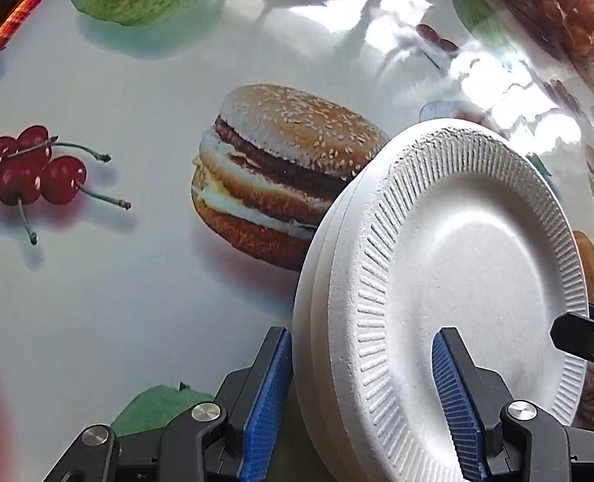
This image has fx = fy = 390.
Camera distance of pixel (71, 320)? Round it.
~11 centimetres
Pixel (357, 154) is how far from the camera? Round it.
~17 centimetres
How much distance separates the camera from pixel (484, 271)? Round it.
~15 centimetres
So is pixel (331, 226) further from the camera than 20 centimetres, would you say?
No
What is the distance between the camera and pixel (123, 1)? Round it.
~14 centimetres
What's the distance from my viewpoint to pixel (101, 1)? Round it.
~14 centimetres
